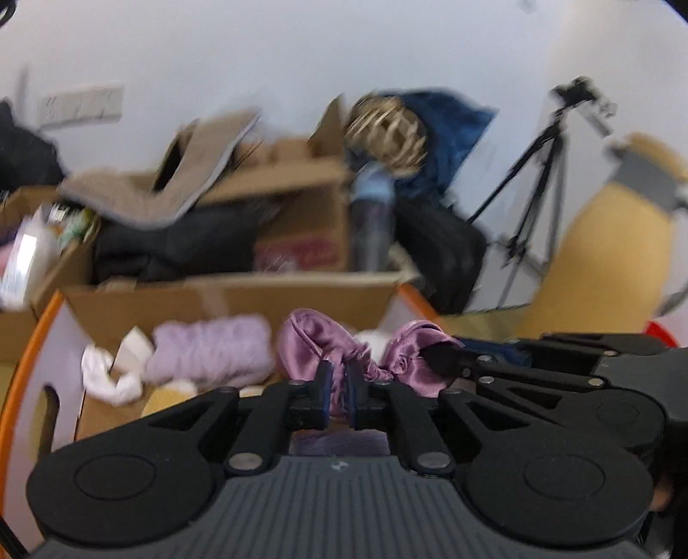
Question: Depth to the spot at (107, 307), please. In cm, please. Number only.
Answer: 21.9

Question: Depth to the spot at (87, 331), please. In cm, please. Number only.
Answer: 21.7

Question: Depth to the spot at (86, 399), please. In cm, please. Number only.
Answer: 19.1

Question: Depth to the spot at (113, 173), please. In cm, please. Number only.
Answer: 37.1

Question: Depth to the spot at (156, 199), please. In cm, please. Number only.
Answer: 34.8

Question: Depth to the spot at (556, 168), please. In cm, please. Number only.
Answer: 74.0

